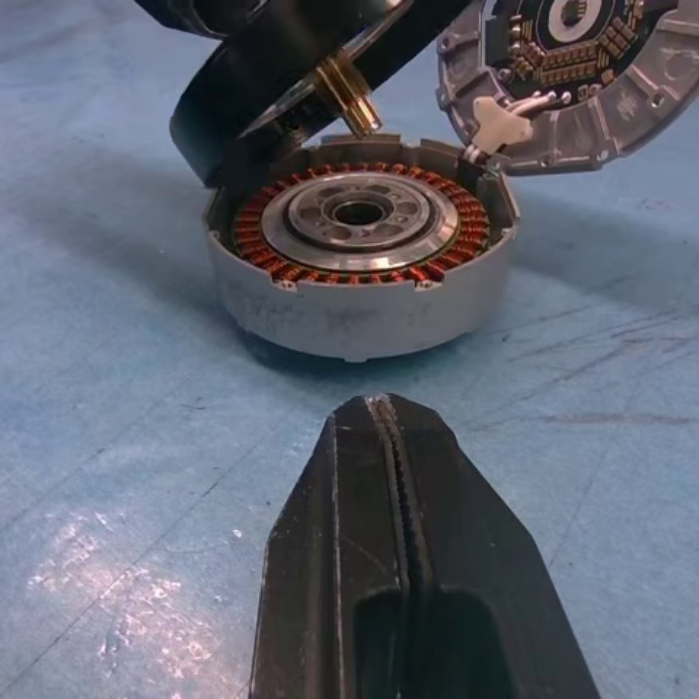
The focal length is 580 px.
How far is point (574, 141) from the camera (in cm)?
17.1
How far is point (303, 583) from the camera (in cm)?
6.3
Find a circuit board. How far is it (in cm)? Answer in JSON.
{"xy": [570, 47], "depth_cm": 17.3}
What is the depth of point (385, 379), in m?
0.169
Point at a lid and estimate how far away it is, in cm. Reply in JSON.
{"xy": [557, 86], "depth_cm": 17.7}
